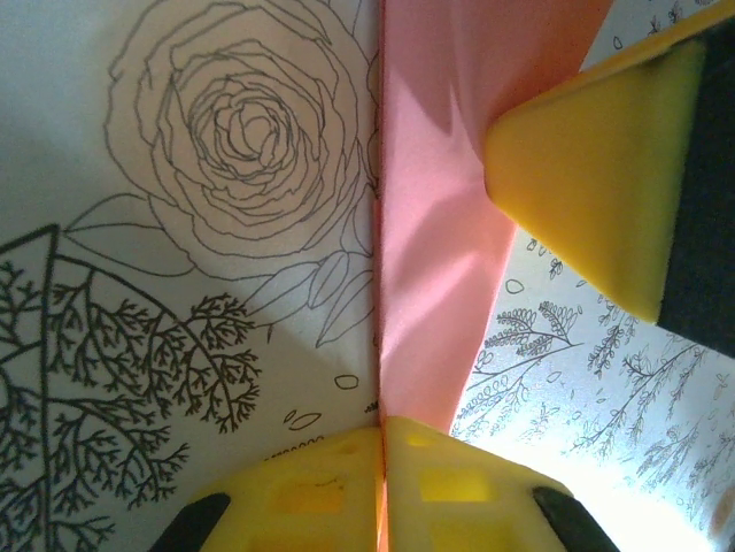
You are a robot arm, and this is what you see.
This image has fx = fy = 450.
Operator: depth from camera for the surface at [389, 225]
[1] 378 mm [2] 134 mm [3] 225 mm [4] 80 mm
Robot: 4
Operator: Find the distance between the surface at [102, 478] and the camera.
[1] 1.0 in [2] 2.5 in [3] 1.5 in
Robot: 2
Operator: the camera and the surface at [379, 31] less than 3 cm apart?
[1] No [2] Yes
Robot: 1
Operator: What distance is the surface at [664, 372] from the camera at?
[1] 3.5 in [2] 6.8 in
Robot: 2
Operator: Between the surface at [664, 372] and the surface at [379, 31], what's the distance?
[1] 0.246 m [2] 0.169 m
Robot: 2
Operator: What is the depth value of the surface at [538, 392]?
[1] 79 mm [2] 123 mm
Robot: 2
